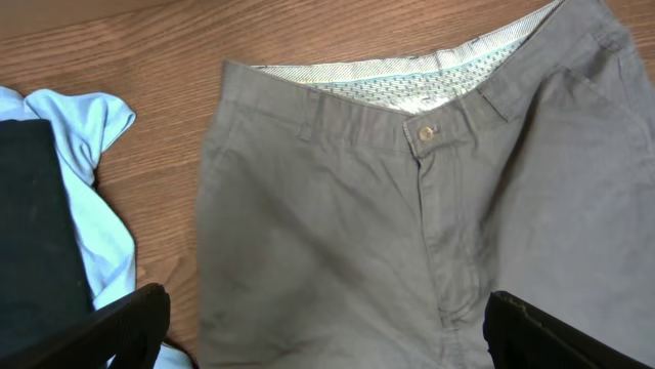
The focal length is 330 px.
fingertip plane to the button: 263 millimetres
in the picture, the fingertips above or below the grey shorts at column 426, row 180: below
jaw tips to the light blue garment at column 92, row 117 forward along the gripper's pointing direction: 244 millimetres
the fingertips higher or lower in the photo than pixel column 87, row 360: higher
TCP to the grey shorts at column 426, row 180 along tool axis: 240 millimetres
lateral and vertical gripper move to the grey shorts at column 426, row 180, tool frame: 101 millimetres right and 75 millimetres down
